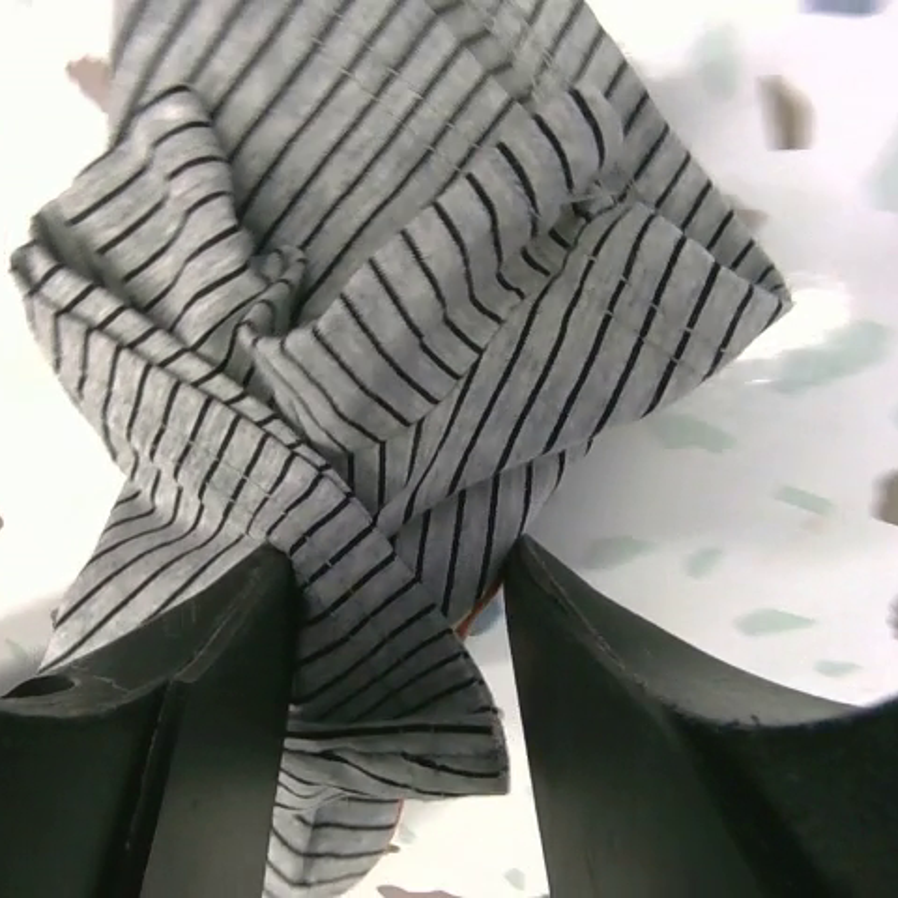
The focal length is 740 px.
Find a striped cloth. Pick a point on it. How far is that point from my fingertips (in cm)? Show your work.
Where the fingertips would meet: pixel (400, 549), depth ≈ 14.9 cm
Striped cloth: pixel (386, 247), depth ≈ 12.3 cm
Forward = object depth − fingertip depth = 12.3 − 14.9 = -2.6 cm
Right of the fingertips ≈ -0.2 cm
Down from the fingertips ≈ -5.3 cm
Straight-line distance = √(forward² + right² + down²) = √((-2.6)² + (-0.2)² + (-5.3)²) = 5.9 cm
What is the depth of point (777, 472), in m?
0.148
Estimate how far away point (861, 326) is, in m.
0.134
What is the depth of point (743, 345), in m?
0.128
